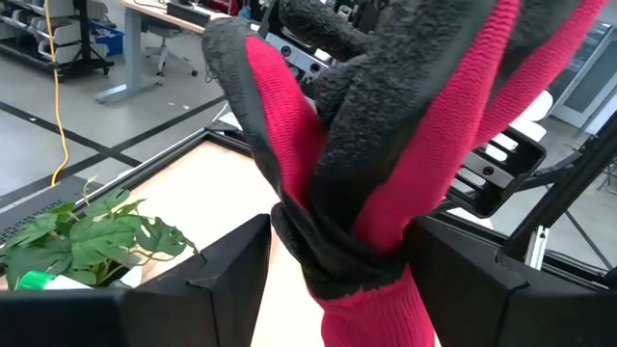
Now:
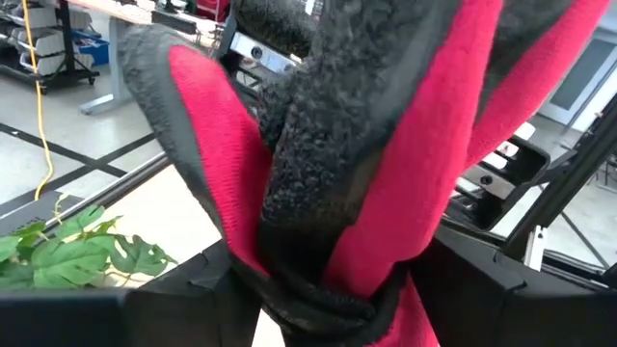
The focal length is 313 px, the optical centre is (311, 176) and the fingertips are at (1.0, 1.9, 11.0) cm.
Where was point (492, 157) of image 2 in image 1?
[494, 151]
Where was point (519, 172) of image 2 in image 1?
[518, 164]
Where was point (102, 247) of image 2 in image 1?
[130, 226]
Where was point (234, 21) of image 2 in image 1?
[268, 23]
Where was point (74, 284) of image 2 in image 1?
[106, 258]
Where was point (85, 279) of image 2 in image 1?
[116, 253]
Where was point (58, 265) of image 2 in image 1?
[92, 240]
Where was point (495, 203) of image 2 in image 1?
[495, 193]
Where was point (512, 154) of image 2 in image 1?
[512, 148]
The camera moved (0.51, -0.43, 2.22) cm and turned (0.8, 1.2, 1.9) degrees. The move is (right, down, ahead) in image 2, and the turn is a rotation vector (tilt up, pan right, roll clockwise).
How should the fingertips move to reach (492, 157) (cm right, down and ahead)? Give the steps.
Same point in image 1: (494, 151)
Lens distortion: small
Corrected for the turn = (494, 151) rotated by (-0.8, -1.2, -1.9) degrees = (484, 150)
Disparity in x = 484 - 492 = -8 px, too small to triangulate
Depth by eye: about 17.7 cm
Right of the camera = (x - centre x) * depth / focal length = (492 - 311) * 17.7 / 313 = 10.2 cm
Down from the camera = (y - centre y) * depth / focal length = (157 - 176) * 17.7 / 313 = -1.1 cm
From the fingertips = (right, down, depth) - fingertips = (10.2, -1.1, 17.7) - (1.0, 1.9, 11.0) = (9.2, -3.0, 6.7) cm
Would closing now pinch that exact spot? no
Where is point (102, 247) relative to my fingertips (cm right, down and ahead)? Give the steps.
Same point in image 1: (130, 226)
Lens distortion: small
Corrected for the turn = (130, 226) rotated by (-0.8, -1.2, -1.9) degrees = (123, 237)
Disparity in x = 123 - 102 = 21 px
Pixels from centre = 123 - 311 = -188 px
Depth = (focal length * move right - pixels from centre * move ahead) / disparity = (313 * 0.51 - (-188) * 2.22) / 21 = (159.63 - (-417.36)) / 21 = 576.99 / 21 = 27.5 cm
Right of the camera: about -18.5 cm
Down from the camera: about 6.3 cm
From the fingertips = (right, down, depth) - fingertips = (-18.5, 6.3, 27.5) - (1.0, 1.9, 11.0) = (-19.5, 4.4, 16.5) cm
Would closing now pinch that exact spot? no
